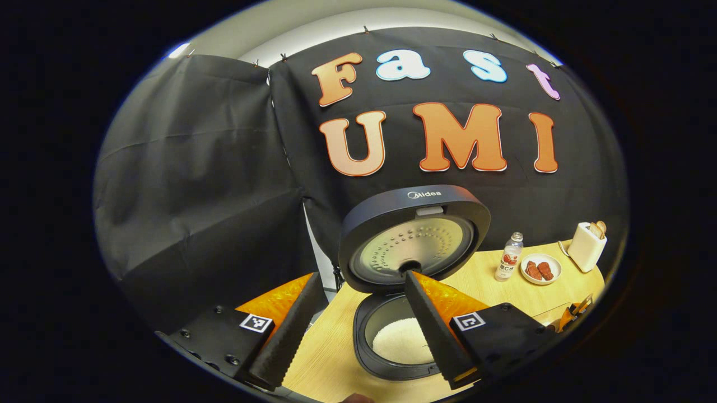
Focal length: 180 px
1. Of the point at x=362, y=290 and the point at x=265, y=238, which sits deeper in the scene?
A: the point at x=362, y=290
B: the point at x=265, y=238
B: the point at x=265, y=238
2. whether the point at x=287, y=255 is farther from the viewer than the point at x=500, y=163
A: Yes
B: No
A: Yes
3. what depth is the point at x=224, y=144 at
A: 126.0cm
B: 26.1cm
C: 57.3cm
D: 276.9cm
C: 57.3cm
